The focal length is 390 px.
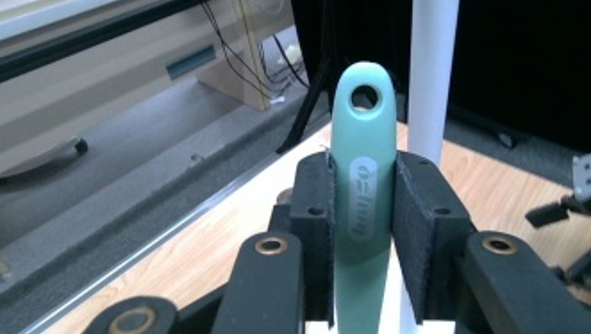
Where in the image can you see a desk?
[79,29]

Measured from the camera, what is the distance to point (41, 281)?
134.5 centimetres

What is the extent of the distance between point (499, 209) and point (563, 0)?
987 millimetres

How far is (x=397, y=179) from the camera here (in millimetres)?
102

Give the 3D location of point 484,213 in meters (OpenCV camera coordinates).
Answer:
(0.255, 0.063, 0.504)

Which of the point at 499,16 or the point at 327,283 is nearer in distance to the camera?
the point at 327,283

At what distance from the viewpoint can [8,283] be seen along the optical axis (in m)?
1.35

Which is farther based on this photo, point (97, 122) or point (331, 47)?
point (331, 47)

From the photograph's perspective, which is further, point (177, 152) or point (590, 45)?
point (177, 152)

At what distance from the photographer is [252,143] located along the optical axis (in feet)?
5.79

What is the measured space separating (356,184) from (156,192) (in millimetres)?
1602

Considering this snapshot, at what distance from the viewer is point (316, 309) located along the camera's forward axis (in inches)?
3.24

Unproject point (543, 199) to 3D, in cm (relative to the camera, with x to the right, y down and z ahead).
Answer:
(34.0, 4.4, 50.6)

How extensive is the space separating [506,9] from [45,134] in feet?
5.18

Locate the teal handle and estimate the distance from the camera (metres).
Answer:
[361, 190], 0.106 metres

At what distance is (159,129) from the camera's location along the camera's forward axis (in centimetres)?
194.6

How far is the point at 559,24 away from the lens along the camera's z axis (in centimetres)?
115.3

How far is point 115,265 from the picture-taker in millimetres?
1352

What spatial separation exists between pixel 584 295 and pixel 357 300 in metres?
0.41
